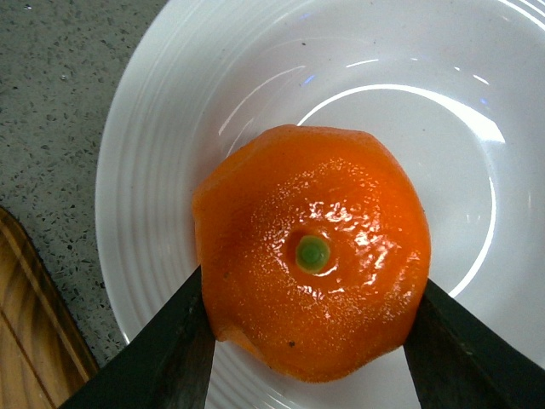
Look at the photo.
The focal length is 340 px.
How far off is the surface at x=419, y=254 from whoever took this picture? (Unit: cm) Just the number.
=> 8.0
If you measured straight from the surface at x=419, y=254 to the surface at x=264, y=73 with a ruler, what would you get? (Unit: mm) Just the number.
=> 82
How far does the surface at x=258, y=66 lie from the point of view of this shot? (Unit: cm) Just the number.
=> 12.0
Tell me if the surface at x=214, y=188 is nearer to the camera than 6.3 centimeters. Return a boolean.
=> false
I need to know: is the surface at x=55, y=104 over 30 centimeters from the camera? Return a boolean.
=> false
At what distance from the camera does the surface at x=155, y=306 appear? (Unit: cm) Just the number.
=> 11.3
